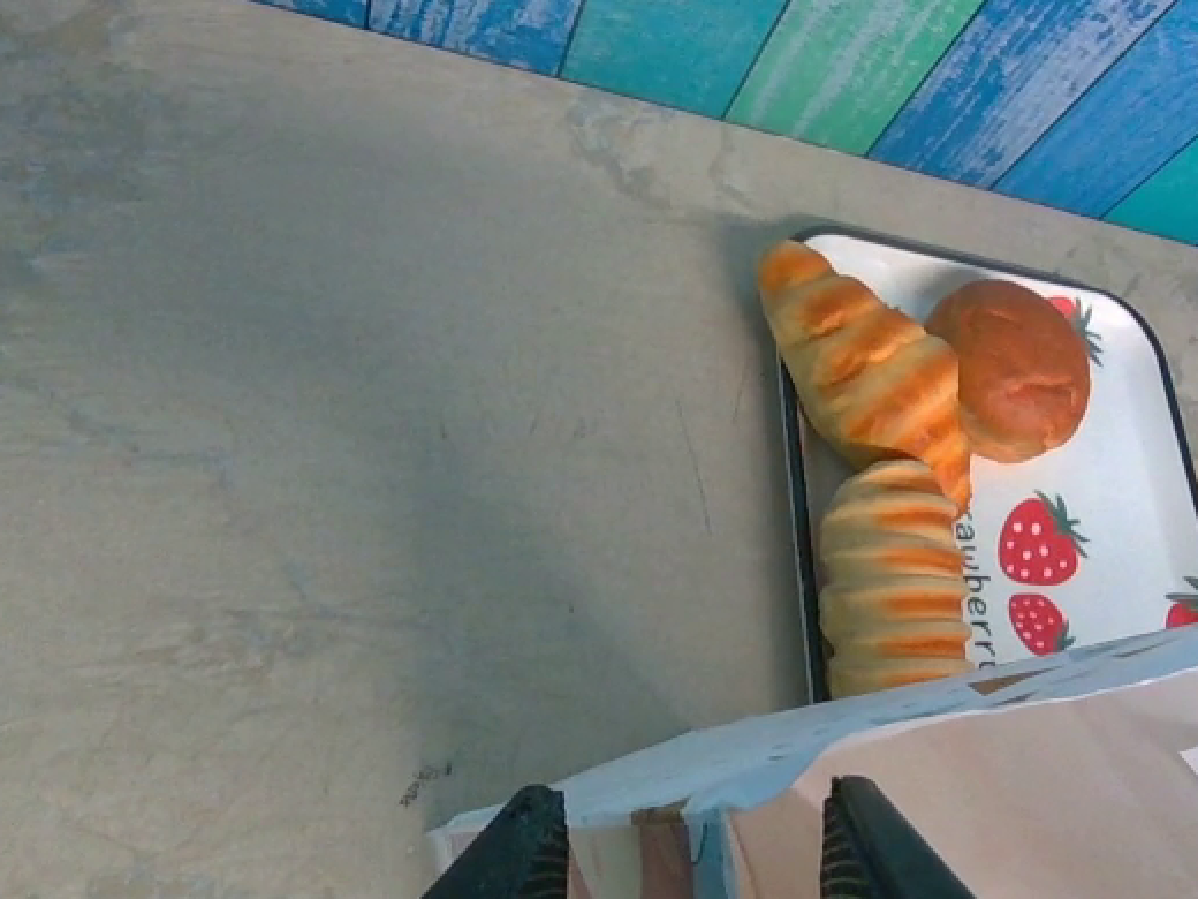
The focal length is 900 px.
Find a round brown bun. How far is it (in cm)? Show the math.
Pixel: (1012, 363)
Edge pixels: (989, 280), (1048, 447)
Size in the image = √((1048 − 989)² + (447 − 280)²) = 177 px
Physical size ≈ 9.1 cm
Distance from the camera = focal length × physical size / size in the image = 900 × 9.1 / 177 = 46.3 cm
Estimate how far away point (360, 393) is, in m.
0.355
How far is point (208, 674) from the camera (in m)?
0.302
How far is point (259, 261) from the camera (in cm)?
35.6
